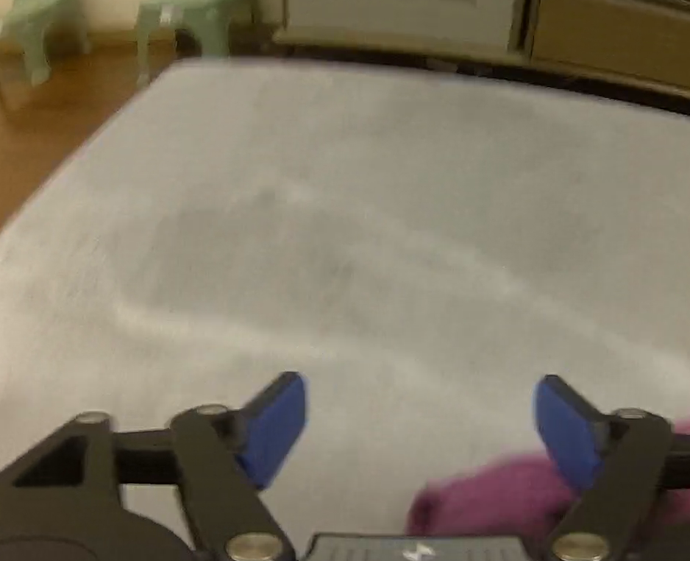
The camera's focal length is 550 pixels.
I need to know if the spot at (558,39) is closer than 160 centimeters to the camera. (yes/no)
yes
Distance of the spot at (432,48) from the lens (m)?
1.291 meters
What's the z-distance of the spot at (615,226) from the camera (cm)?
31.4 centimeters
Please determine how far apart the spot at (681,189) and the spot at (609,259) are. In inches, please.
4.6 inches
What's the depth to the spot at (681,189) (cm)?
34.1 centimeters
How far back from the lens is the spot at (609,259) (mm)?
293 millimeters
